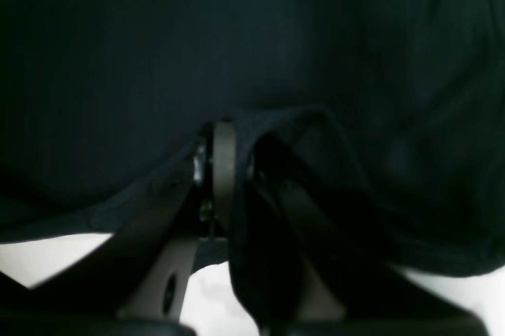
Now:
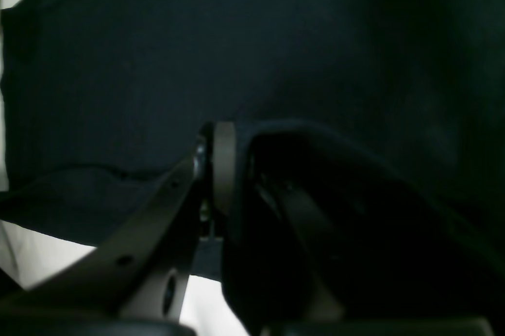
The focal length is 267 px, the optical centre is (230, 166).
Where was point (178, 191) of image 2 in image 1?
on the gripper
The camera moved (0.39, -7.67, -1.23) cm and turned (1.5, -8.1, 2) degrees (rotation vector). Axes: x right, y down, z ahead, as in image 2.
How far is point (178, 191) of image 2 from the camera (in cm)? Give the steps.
In image 1: it moves with the camera, so can't triangulate
Estimated depth ≈ 8.2 cm
